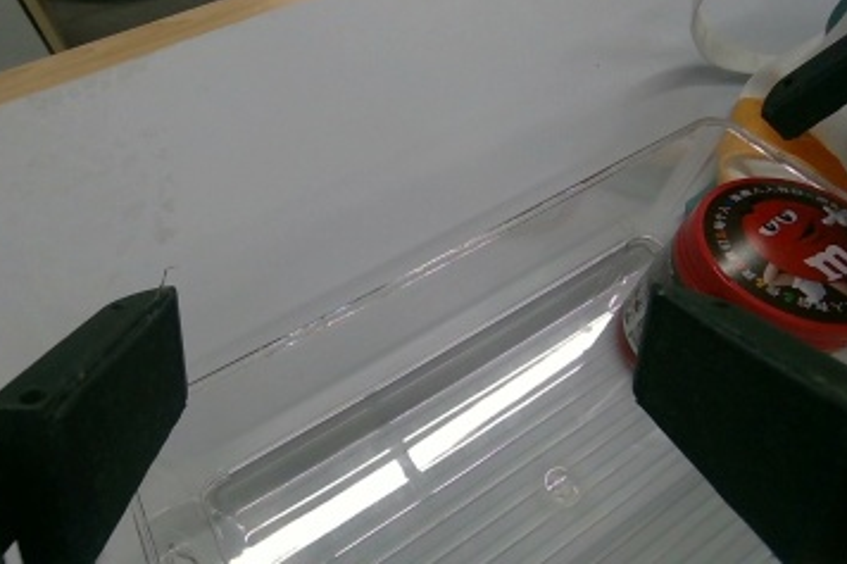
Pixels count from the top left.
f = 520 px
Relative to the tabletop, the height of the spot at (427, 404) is 0.0 centimetres.
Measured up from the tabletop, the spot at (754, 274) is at 8.0 centimetres.
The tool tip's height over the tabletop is 12.4 centimetres.
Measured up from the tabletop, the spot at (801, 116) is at 9.5 centimetres.
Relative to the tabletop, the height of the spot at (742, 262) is 7.9 centimetres.
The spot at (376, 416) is 0.0 centimetres above the tabletop.
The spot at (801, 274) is 8.0 centimetres above the tabletop.
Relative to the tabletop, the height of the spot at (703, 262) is 7.6 centimetres.
